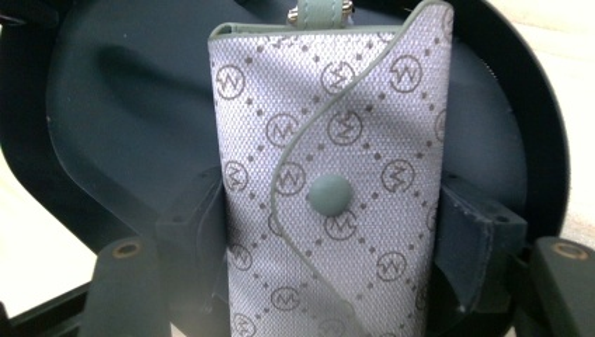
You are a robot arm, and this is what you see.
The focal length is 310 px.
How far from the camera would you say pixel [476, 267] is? 7 cm
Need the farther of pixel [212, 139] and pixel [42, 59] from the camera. pixel [42, 59]
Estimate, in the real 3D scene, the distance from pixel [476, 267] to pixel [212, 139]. 12 cm
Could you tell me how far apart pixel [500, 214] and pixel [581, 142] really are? 6 cm
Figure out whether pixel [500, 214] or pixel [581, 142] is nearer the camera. pixel [500, 214]
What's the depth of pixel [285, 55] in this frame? 7 cm
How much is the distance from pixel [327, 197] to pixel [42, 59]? 24 cm
